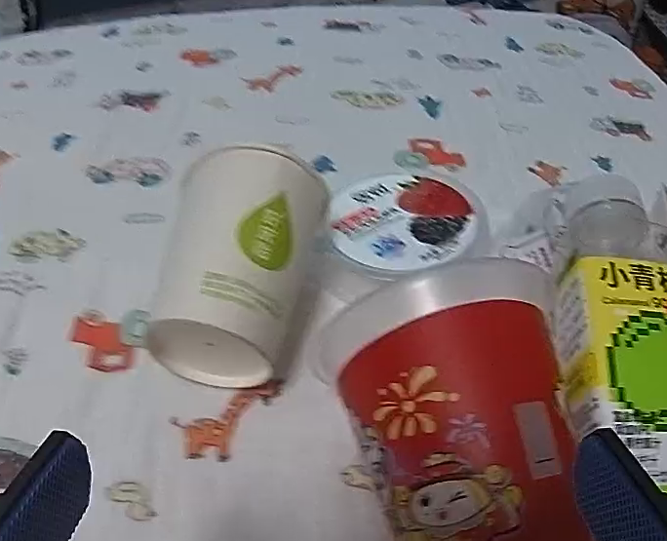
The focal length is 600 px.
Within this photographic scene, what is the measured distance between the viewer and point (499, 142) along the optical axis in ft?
1.276

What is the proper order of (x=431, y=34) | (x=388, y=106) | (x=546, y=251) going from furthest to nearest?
(x=431, y=34) > (x=388, y=106) > (x=546, y=251)

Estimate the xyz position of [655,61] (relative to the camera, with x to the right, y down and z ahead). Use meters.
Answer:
(0.717, -0.462, 1.138)

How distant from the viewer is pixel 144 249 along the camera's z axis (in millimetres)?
305

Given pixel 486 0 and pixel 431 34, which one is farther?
pixel 486 0

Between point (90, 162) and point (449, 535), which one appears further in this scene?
point (90, 162)

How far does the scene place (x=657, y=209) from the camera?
31.2cm

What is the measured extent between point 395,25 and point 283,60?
0.430 feet

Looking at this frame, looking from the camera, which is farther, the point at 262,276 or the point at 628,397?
the point at 262,276

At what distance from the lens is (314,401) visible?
0.805 ft

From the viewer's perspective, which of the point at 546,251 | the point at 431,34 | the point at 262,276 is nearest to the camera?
the point at 262,276

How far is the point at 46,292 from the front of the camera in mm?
281

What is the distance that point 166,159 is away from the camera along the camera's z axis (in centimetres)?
36.0

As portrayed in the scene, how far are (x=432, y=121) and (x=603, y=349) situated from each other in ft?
0.793

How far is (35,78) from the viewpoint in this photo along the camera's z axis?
0.440m

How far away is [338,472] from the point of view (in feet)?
0.732

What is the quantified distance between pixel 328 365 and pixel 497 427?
0.213 feet

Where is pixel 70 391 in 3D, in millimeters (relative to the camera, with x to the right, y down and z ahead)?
(-115, 53, 241)

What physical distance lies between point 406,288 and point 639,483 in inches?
4.04

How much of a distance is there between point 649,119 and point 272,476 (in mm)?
412

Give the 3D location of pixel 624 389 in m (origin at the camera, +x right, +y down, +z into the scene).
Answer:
(0.103, 0.042, 0.193)

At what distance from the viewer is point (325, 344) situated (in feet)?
0.651
